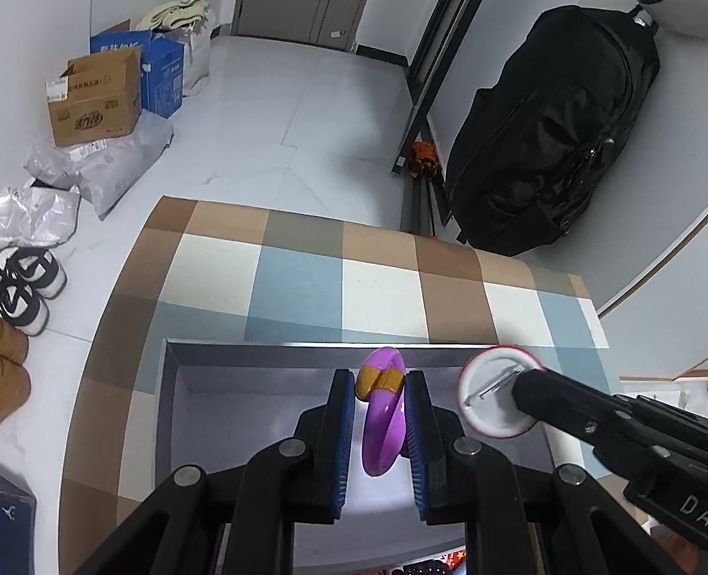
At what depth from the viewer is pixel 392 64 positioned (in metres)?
1.966

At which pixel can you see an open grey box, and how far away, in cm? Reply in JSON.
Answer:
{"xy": [177, 420], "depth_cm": 13.7}

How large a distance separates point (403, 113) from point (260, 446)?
1.587m

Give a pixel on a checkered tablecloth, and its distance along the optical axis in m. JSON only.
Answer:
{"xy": [299, 281], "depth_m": 0.242}

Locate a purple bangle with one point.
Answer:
(380, 442)

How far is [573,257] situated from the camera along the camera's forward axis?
467 mm

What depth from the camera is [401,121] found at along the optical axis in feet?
4.561

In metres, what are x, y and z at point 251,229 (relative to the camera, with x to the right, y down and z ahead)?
(-0.080, -0.045, 0.258)

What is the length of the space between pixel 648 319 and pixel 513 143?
382 millimetres

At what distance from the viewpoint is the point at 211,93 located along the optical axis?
46.74 inches

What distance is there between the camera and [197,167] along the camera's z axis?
2.951 ft

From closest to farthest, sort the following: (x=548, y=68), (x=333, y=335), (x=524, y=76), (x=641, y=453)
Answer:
(x=641, y=453)
(x=333, y=335)
(x=548, y=68)
(x=524, y=76)

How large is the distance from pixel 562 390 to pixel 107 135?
41.88 inches

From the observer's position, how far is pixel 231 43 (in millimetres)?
1634

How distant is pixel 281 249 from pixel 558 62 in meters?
0.430

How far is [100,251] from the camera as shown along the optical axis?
2.162ft

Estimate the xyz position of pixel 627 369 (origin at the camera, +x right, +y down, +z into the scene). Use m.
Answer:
(0.655, 0.195, 0.617)

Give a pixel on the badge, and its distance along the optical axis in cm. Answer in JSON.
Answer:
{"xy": [494, 392], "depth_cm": 15.0}

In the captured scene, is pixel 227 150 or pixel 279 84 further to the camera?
pixel 279 84

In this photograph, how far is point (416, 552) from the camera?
0.112 meters

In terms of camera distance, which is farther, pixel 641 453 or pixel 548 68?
pixel 548 68
